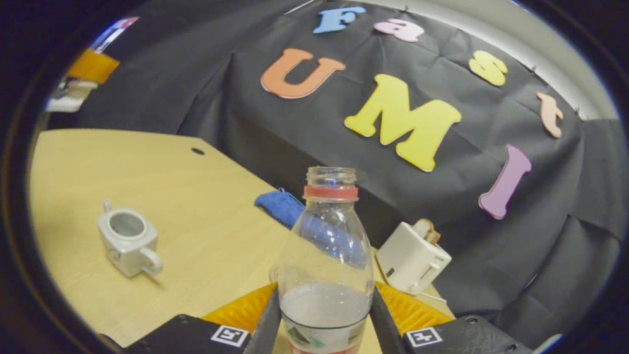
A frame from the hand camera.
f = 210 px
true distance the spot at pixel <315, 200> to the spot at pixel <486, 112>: 35.2 inches
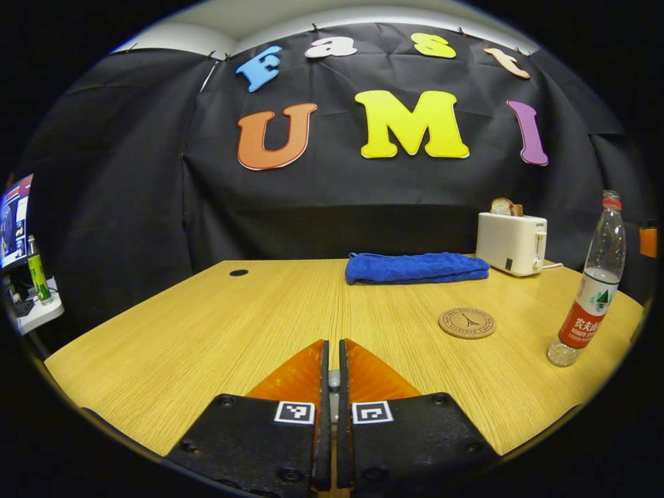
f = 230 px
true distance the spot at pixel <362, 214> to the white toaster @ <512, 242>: 16.3 inches
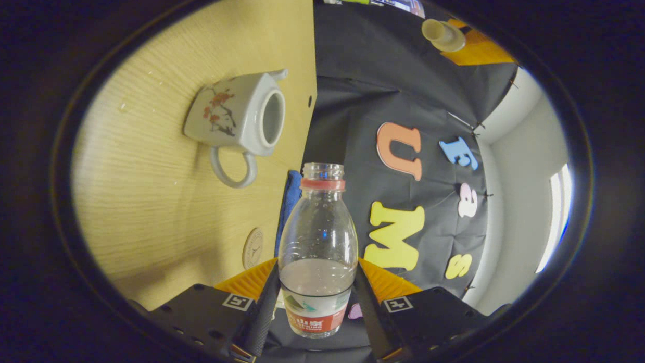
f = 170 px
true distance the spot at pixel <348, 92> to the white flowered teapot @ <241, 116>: 38.6 inches
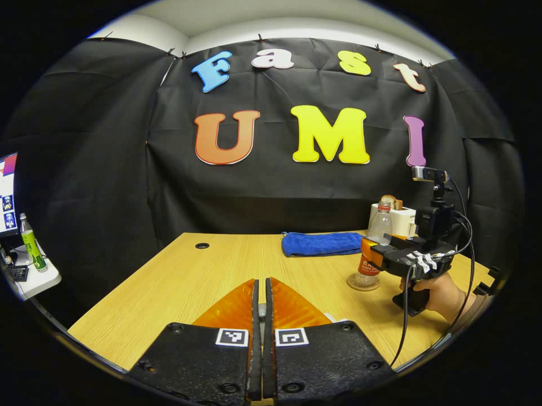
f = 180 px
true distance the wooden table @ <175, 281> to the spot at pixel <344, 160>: 30.1 inches
